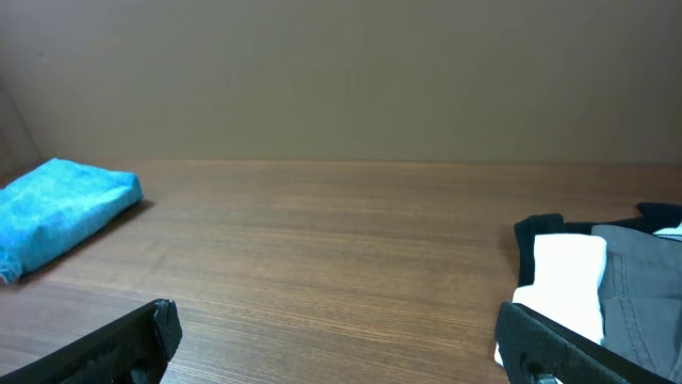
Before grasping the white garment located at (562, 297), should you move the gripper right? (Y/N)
Y.
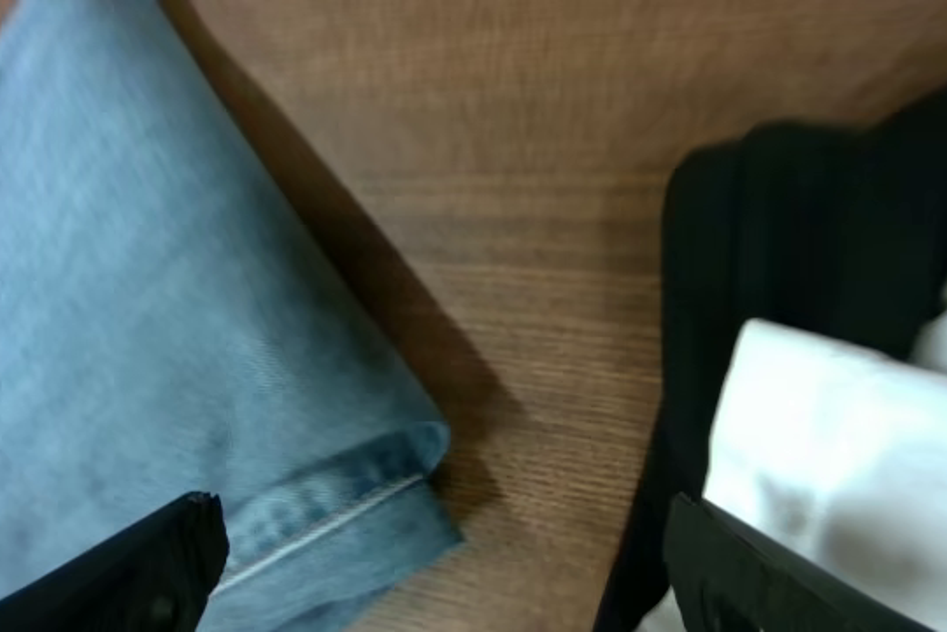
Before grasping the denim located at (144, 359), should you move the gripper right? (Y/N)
N.
